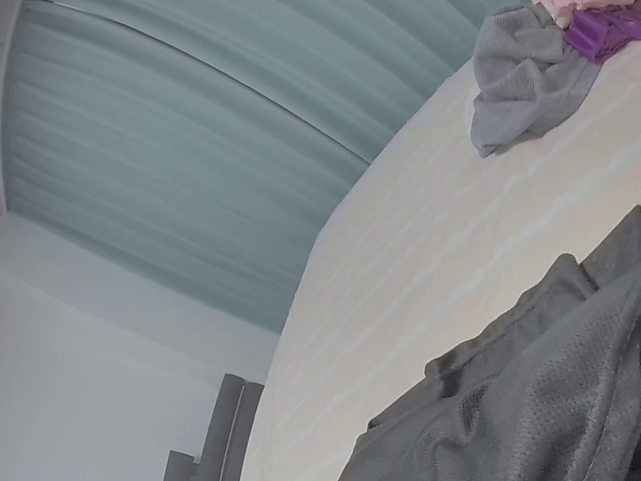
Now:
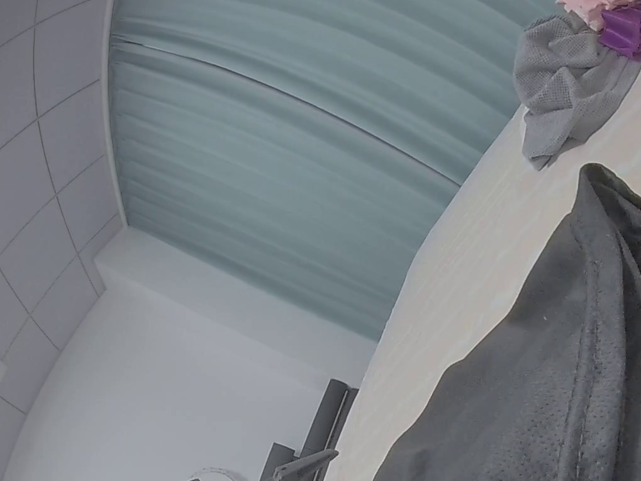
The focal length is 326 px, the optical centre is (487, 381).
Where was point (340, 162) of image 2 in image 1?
[238, 133]
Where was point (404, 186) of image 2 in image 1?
[307, 161]
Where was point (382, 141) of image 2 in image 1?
[287, 113]
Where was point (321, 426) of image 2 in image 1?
[219, 428]
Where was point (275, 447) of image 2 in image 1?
[173, 456]
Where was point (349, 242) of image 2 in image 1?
[243, 222]
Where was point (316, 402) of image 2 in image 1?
[211, 402]
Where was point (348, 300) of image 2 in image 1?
[240, 286]
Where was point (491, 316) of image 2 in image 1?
[454, 306]
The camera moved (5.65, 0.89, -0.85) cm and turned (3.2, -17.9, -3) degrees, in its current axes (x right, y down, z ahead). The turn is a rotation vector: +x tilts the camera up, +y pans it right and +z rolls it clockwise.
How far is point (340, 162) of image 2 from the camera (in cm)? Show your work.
Same point in image 1: (238, 133)
Lens distortion: too large to triangulate
Depth by eye ≈ 142.6 cm
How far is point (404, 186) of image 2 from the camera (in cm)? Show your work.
Same point in image 1: (307, 161)
Lens distortion: too large to triangulate
Depth by eye ≈ 153.4 cm
